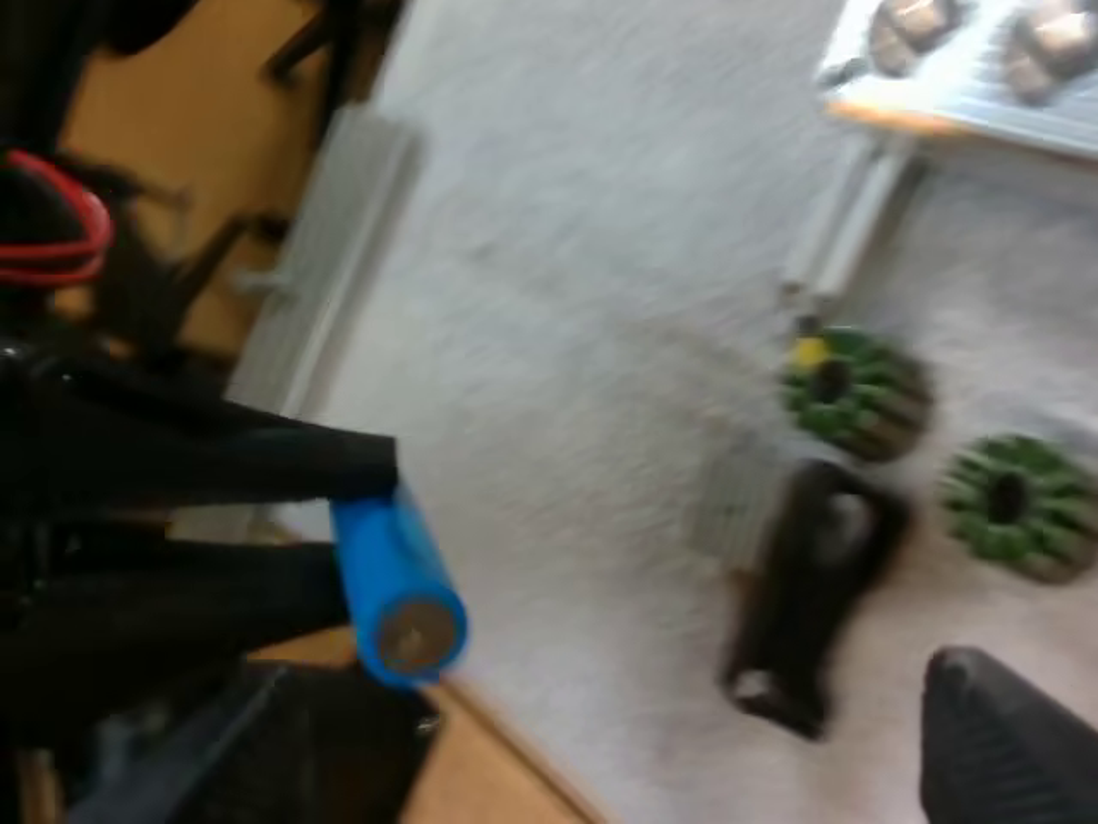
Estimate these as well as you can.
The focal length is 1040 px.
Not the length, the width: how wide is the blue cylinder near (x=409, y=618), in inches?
0.7 inches.
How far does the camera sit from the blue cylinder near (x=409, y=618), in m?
0.165 metres.
